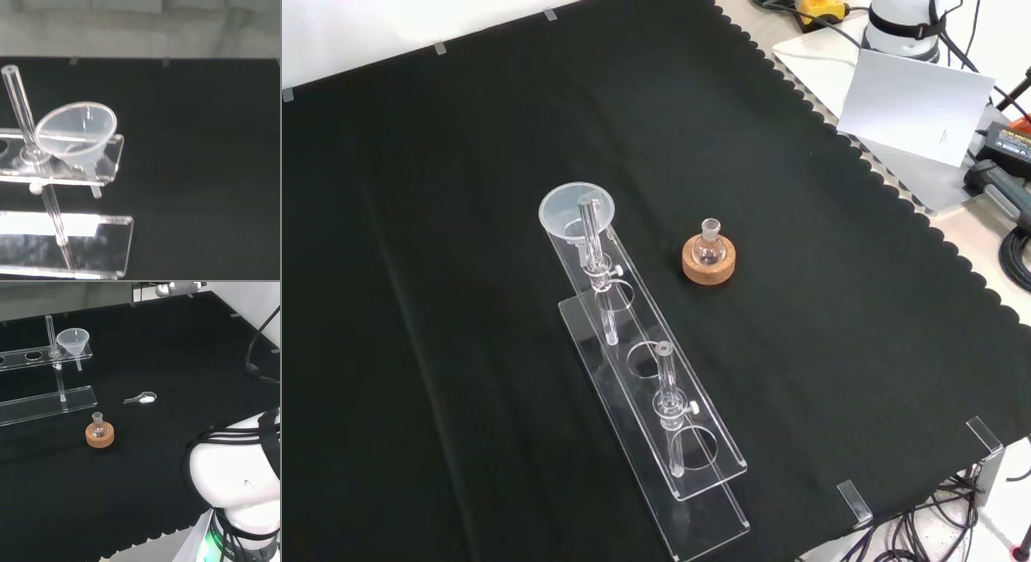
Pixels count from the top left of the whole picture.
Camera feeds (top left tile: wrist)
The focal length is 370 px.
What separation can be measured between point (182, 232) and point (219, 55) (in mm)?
972

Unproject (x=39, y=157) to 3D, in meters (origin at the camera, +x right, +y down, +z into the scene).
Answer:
(-0.114, 0.020, 0.428)

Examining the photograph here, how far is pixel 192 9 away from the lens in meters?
1.272

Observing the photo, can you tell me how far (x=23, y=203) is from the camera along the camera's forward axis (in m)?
0.617

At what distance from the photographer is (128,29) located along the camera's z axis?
52.55 inches

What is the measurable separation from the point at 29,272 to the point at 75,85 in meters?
0.496

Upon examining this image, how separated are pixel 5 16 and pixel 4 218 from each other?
0.964m

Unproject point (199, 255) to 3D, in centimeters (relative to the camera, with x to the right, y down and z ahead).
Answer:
(8.5, 16.4, 52.1)

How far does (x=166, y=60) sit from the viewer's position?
979 mm

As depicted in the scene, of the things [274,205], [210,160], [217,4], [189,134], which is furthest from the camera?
[217,4]

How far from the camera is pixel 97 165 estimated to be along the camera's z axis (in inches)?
16.27

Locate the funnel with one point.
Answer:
(79, 135)

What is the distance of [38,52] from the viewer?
1.417 meters

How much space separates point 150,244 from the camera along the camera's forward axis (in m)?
0.539

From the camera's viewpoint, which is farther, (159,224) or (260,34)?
(260,34)

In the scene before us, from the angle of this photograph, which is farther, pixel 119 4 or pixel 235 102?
pixel 119 4

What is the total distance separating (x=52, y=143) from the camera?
417mm

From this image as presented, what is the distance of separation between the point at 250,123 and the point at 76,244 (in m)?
0.427
